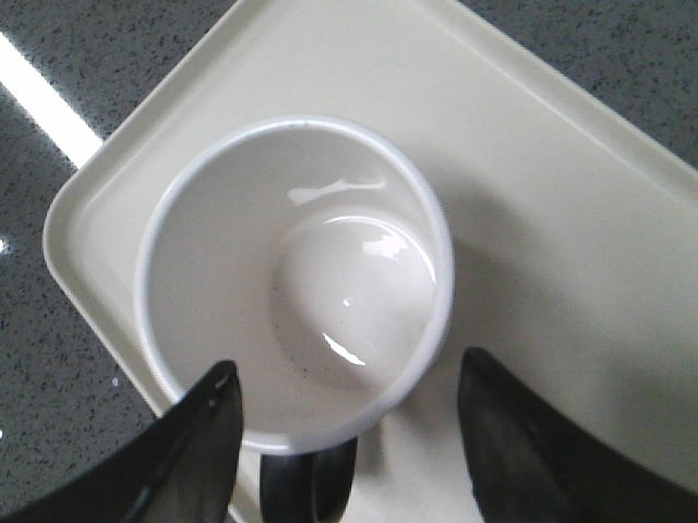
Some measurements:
the mug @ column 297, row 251 along-axis distance ahead of gripper: 0.110 m
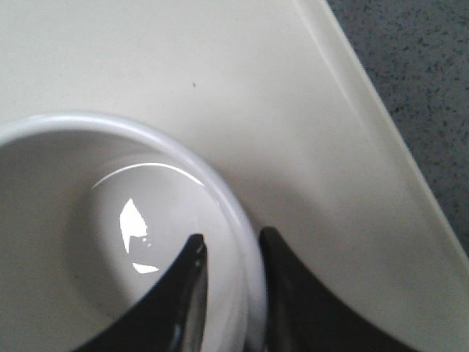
the plate @ column 242, row 67 along-axis distance ahead of gripper: 0.087 m
